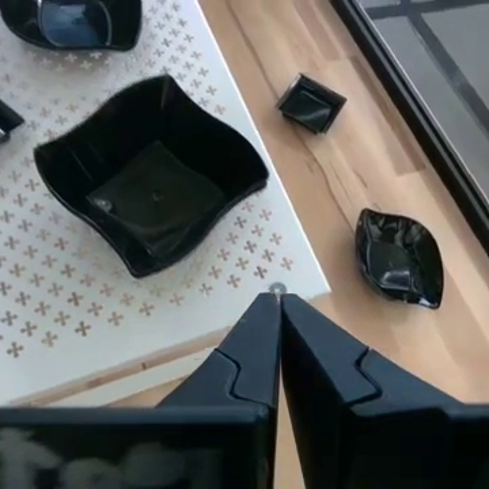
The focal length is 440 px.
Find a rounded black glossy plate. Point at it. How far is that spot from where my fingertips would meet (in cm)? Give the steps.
Where the fingertips would meet: at (289, 316), depth ≈ 10.9 cm
Rounded black glossy plate: at (398, 249), depth ≈ 41.6 cm
Forward = object depth - fingertip depth = 41.6 - 10.9 = 30.7 cm
Right of the fingertips ≈ 13.3 cm
Down from the fingertips ≈ -1.1 cm
Straight-line distance = sqrt(forward^2 + right^2 + down^2) = sqrt(30.7^2 + 13.3^2 + (-1.1)^2) = 33.5 cm
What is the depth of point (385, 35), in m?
1.845
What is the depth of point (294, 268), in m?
0.248
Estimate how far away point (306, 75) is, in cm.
52.2
